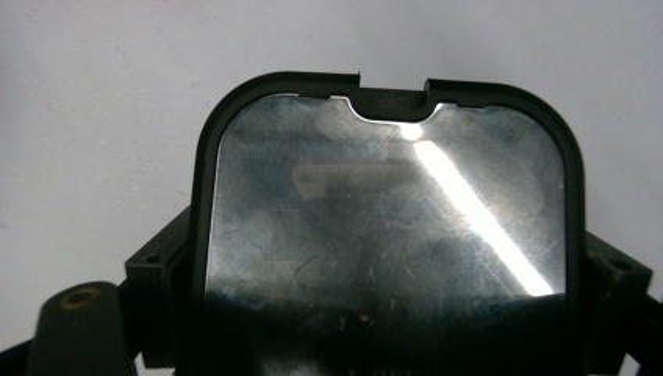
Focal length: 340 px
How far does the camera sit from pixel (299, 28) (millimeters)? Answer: 177 mm
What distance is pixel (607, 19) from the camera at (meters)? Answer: 0.173 m
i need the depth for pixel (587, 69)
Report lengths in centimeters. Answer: 17.0 cm
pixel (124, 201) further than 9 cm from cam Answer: yes
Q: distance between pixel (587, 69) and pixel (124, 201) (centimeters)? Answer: 24.0 cm
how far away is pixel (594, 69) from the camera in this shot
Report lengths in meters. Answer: 0.170 m
